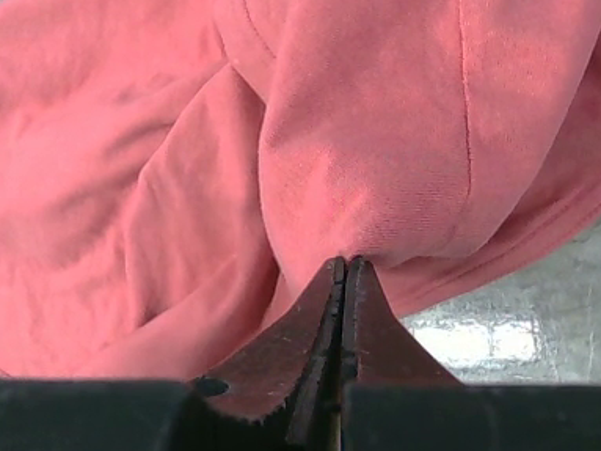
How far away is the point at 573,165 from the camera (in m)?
0.205

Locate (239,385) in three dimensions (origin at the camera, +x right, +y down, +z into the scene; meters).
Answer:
(-0.007, 0.020, 0.078)

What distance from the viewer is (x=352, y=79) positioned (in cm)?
18.1

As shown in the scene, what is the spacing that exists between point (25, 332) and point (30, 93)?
0.141 metres

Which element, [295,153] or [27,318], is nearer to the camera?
[295,153]

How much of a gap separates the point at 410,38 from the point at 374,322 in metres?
0.111

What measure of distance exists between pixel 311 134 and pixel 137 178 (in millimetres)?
160

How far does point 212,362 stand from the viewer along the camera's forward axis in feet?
1.033

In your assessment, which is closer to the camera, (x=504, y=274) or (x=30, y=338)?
(x=504, y=274)

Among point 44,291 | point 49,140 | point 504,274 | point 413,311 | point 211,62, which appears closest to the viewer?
point 504,274

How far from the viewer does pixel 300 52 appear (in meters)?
0.179

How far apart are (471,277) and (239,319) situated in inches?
4.74

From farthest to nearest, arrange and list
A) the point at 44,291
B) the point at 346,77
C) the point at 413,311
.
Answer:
1. the point at 44,291
2. the point at 413,311
3. the point at 346,77

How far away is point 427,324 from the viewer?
255 millimetres

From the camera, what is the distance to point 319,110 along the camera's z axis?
0.586 ft

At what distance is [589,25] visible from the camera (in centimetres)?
17.7

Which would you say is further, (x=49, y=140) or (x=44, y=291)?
(x=44, y=291)

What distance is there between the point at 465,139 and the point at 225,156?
13.3cm

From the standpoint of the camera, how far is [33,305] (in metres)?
0.378

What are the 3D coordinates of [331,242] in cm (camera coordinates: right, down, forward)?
(0.8, 0.4, 16.0)

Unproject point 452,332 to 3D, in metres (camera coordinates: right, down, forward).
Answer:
(0.063, 0.044, 0.250)

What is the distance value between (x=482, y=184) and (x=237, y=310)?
6.30 inches

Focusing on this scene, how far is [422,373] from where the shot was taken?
0.263 feet
